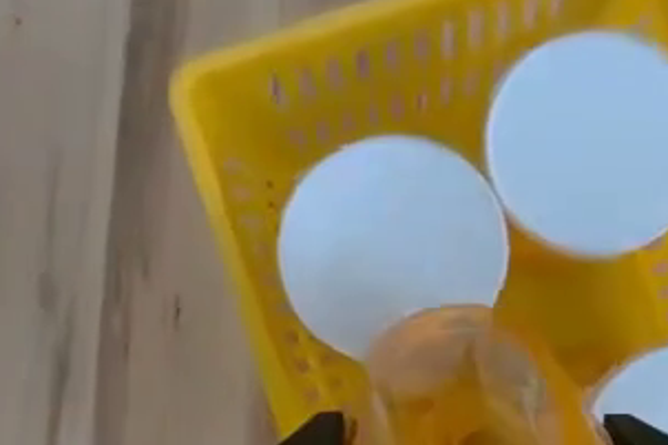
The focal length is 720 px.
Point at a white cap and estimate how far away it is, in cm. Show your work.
Pixel: (598, 129)
Endpoints: (597, 32), (597, 255)
Apparent size = 255 - 32 = 223 px
Physical size: about 4.4 cm
Depth = focal length * physical size / apparent size = 720 * 4.4 / 223 = 14.2 cm
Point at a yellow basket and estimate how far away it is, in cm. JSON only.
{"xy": [388, 65], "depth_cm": 16.3}
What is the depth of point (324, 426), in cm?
10.2
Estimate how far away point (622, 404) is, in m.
0.140
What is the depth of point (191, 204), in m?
0.207
